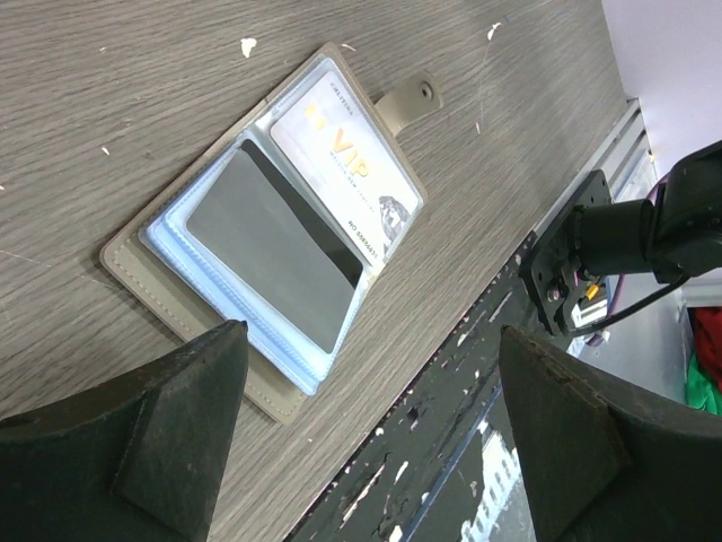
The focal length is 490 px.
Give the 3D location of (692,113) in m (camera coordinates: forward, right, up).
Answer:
(0.592, 0.417, 0.198)

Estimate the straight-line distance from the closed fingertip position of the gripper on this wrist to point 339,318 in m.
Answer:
0.08

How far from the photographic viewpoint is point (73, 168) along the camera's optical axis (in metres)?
0.17

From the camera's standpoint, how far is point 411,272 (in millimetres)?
285

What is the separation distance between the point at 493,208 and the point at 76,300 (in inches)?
10.80

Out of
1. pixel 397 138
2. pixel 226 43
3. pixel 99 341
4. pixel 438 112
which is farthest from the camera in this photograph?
pixel 438 112

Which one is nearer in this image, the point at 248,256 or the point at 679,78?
the point at 248,256

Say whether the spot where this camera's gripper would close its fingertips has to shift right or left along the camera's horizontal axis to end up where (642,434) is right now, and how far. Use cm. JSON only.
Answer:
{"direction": "right", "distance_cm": 3.6}

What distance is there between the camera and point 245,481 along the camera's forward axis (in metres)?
0.20

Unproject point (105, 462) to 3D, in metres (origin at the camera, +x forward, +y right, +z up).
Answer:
(0.073, -0.038, -0.028)

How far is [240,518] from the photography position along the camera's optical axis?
0.20 metres

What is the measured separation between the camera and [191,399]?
105mm

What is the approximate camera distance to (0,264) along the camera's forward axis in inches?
5.99

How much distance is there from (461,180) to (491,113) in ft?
0.23

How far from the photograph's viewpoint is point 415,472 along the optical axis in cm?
27.3

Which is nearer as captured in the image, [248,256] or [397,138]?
[248,256]

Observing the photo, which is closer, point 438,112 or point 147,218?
point 147,218

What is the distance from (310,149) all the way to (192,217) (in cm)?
7.1

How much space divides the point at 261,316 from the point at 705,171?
33.2cm

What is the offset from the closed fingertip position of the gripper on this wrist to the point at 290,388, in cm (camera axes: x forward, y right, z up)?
(6.6, -3.4, -3.3)

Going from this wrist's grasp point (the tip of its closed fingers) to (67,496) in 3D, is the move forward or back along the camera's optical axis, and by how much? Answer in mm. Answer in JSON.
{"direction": "back", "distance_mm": 85}

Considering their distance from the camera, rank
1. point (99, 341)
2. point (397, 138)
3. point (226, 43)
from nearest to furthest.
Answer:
point (99, 341) → point (226, 43) → point (397, 138)

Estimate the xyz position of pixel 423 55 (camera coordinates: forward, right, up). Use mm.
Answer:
(309, 40, 137)

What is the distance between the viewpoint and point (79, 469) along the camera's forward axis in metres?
0.07

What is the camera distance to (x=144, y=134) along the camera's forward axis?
0.19 m

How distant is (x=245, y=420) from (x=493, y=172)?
25.1 cm

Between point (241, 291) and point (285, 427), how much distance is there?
7.0 cm
